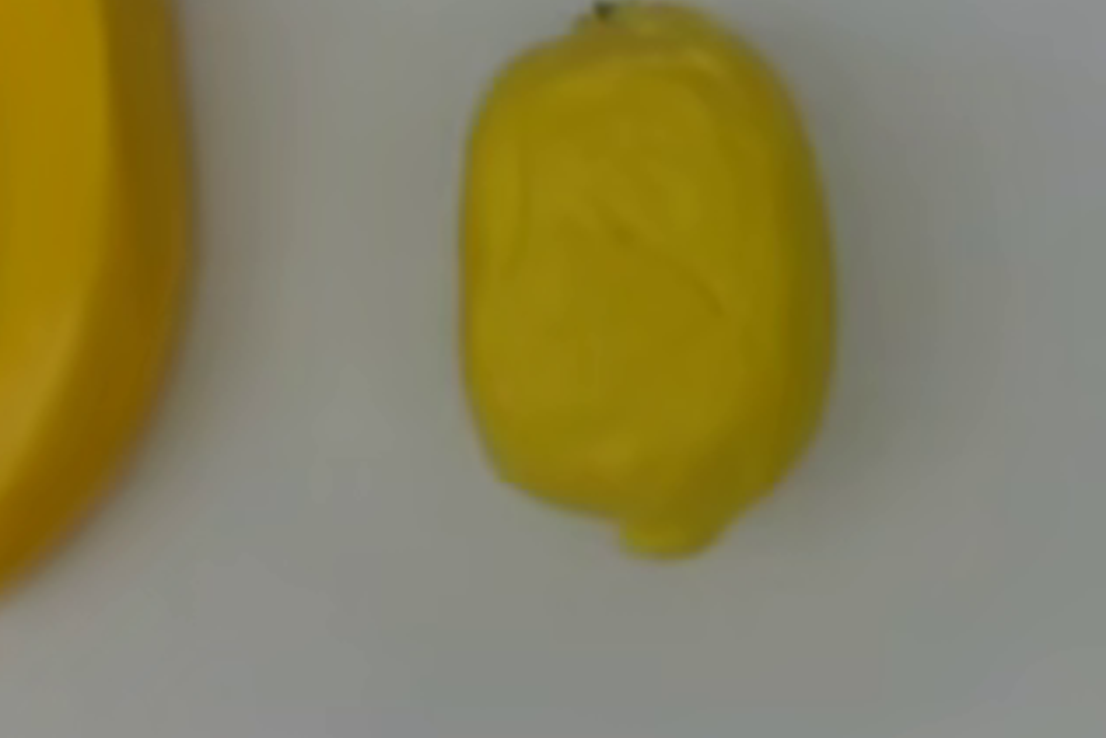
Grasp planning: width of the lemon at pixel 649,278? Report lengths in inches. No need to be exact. Somewhere near 2 in.
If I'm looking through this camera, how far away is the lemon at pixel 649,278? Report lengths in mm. Depth: 307 mm.
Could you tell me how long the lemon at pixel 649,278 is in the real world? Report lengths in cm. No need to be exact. around 9 cm
